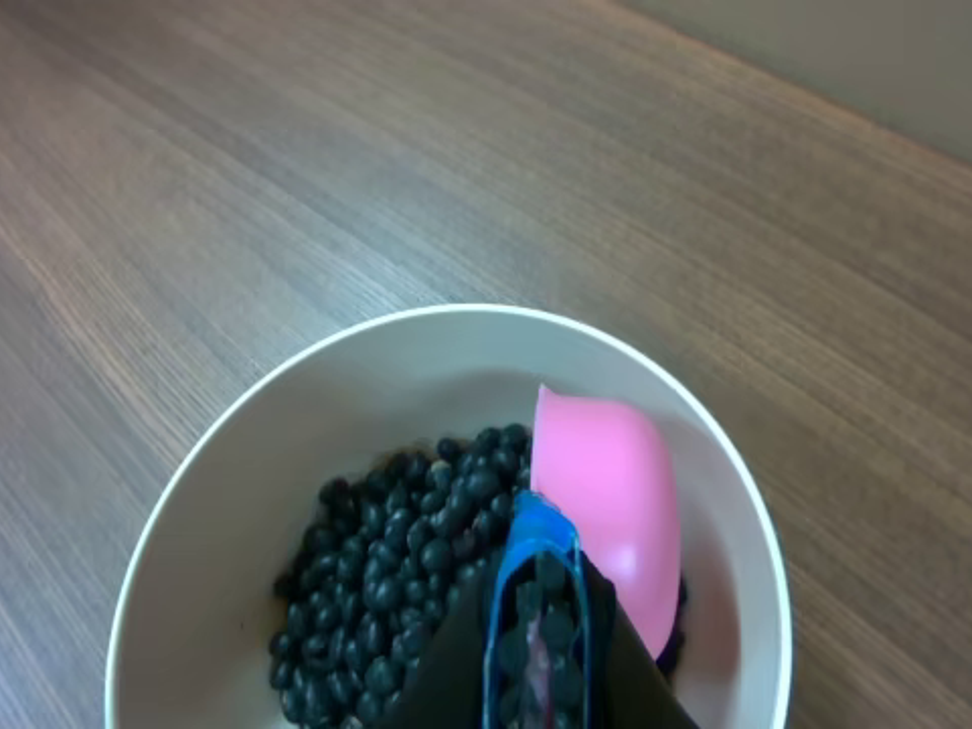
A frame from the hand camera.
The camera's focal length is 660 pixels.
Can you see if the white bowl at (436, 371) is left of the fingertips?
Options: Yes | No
Yes
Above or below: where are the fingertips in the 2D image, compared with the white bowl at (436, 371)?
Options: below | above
below
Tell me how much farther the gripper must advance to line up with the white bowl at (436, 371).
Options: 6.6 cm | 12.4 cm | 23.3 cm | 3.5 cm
12.4 cm
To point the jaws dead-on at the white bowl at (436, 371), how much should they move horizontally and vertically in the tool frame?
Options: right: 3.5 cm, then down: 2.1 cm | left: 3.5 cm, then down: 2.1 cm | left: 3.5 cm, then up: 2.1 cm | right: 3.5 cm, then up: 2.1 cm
left: 3.5 cm, then down: 2.1 cm
